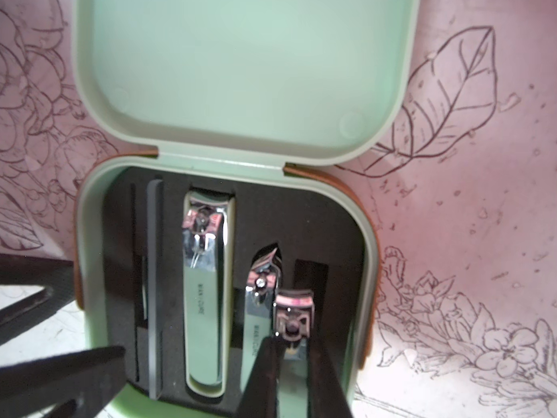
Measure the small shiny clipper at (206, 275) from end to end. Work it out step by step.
Real size: about 8.3 cm
Opposite edges: (204, 395), (208, 193)
Size in the image = sqrt((208 - 204)^2 + (395 - 193)^2) = 202 px
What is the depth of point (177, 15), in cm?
9.0
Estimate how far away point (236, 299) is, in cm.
10.4
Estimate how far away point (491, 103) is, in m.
0.090
